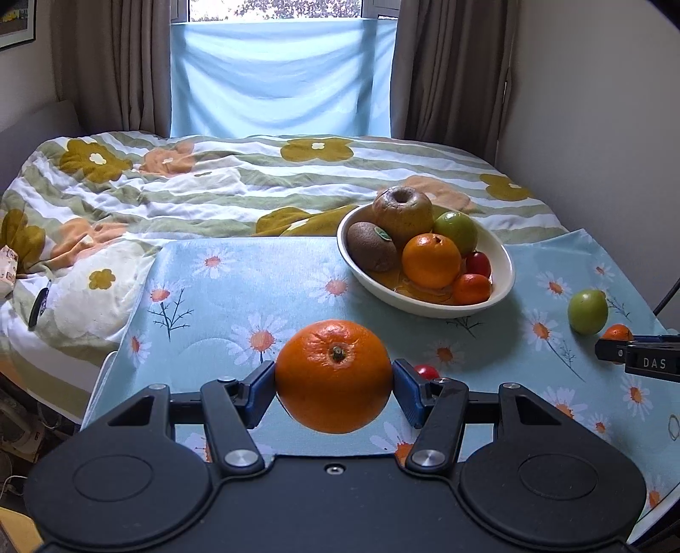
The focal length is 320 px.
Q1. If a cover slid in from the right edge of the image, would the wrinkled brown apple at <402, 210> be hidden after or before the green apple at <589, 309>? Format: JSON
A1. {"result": "after"}

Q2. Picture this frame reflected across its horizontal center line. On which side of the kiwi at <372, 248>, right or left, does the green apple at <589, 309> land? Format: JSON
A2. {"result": "right"}

